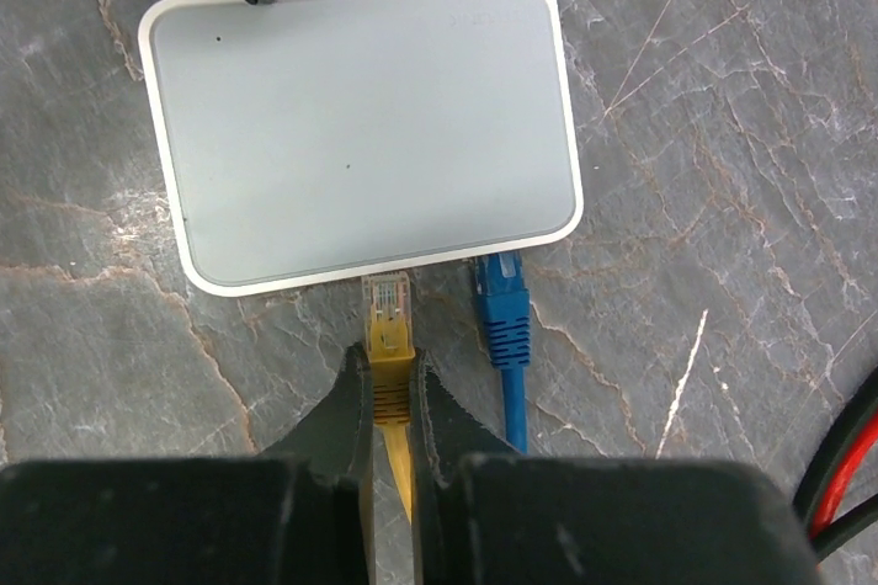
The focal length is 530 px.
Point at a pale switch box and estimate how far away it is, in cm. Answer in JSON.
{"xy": [362, 134], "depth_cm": 12.8}
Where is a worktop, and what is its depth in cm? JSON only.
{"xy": [28, 371], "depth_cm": 13.6}
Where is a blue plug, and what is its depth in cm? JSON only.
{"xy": [501, 308], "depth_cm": 15.1}
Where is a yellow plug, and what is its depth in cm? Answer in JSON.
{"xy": [388, 323], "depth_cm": 13.1}
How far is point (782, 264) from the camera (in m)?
0.185
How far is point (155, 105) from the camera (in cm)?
11.9
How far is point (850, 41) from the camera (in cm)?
18.5
